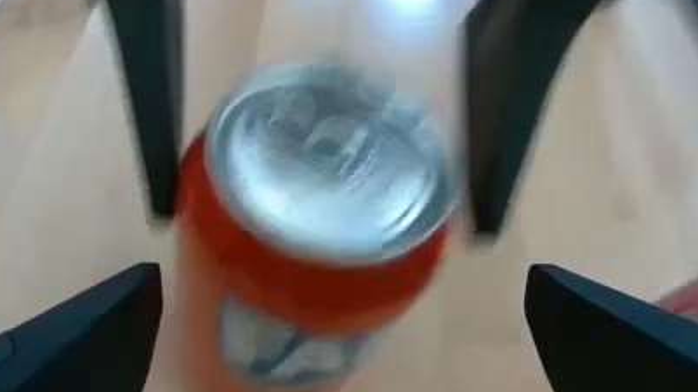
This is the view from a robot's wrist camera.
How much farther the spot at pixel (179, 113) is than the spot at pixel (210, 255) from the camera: 23mm.
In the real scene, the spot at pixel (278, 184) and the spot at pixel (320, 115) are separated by 21mm, point to point.
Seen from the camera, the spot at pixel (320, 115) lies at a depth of 123mm.
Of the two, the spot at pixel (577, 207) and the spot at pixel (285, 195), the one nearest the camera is the spot at pixel (285, 195).
